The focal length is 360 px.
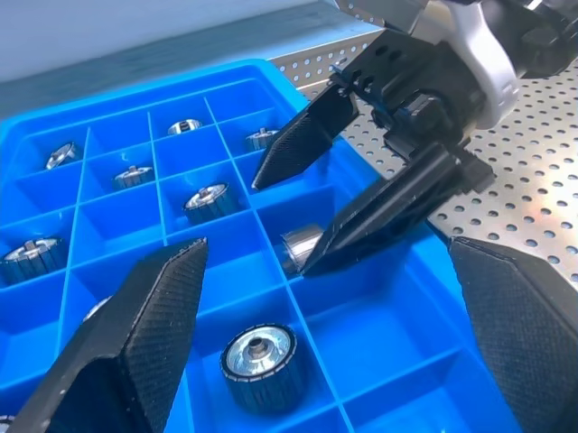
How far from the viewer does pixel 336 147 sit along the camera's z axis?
0.698 ft

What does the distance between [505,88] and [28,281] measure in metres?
0.24

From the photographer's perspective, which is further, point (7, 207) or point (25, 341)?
point (7, 207)

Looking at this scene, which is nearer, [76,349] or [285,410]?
[76,349]

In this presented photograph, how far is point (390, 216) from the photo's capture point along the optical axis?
13.9 cm

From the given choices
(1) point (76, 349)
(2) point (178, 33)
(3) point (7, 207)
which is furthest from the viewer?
(2) point (178, 33)

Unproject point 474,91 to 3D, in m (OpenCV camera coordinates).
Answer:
(0.073, -0.049, 0.137)

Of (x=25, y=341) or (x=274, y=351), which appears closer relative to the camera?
(x=274, y=351)

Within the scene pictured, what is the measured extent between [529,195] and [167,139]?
27.6cm

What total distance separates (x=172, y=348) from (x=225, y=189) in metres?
0.16

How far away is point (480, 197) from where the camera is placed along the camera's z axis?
26.3 cm

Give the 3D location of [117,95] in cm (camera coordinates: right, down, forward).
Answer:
(-14.2, -10.1, 29.1)

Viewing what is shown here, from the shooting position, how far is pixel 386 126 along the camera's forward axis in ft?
0.56

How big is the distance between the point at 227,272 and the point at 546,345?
0.576 feet

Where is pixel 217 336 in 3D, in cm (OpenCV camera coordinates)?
(-3.5, 5.9, 17.4)

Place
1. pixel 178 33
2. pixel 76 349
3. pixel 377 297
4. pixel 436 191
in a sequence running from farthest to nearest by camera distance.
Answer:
pixel 178 33, pixel 377 297, pixel 436 191, pixel 76 349

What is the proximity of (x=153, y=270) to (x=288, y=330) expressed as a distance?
9.6cm

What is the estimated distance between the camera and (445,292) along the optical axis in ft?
0.45

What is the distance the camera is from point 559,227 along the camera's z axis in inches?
9.21

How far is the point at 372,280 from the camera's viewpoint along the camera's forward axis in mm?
188

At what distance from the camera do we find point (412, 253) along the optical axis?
153 millimetres

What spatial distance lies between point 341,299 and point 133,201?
0.496 feet

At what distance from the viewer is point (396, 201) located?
0.14m
